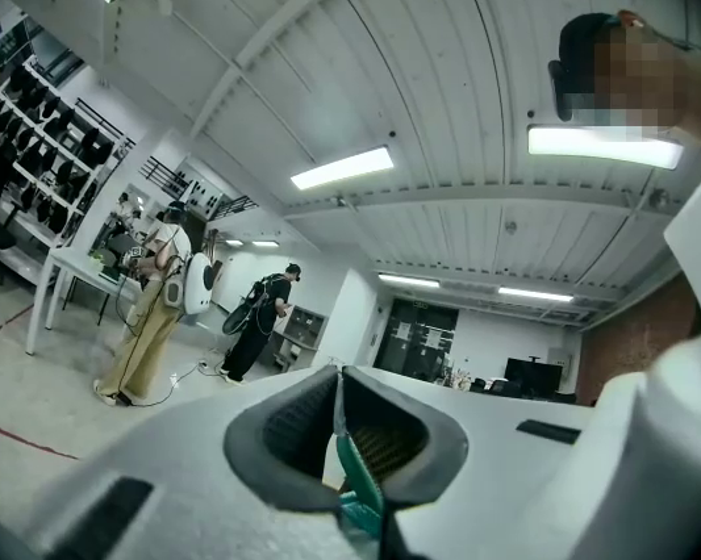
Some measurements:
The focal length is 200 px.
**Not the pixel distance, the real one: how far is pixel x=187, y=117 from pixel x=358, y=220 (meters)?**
From pixel x=187, y=117 to pixel x=358, y=220 it is 3.14 m.

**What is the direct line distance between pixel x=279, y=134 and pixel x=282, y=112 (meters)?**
Measured point to point, pixel x=279, y=134 and pixel x=282, y=112 are 0.33 m apart.

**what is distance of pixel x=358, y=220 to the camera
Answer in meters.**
In this image, the depth of pixel x=358, y=220 is roughly 3.25 m.

